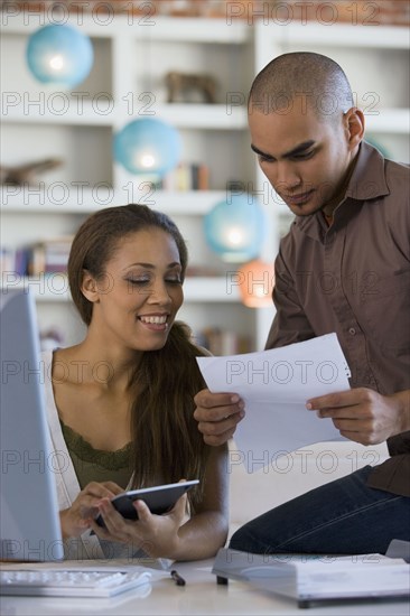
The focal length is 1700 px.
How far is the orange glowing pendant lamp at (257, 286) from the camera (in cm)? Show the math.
Edge pixels: (255, 259), (255, 308)
Real size ≈ 24.2 cm
Size in the image = 308 - 259 = 49 px
Distance from the camera = focal length × real size / size in the image = 1700 × 24.2 / 49 = 839.6 cm
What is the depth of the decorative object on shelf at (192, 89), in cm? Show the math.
Edge pixels: (165, 86), (219, 87)
Real size ≈ 32.6 cm
Size in the image = √((219 - 165)² + (87 - 86)²) = 54 px
Distance from the camera = focal length × real size / size in the image = 1700 × 32.6 / 54 = 1026.3 cm
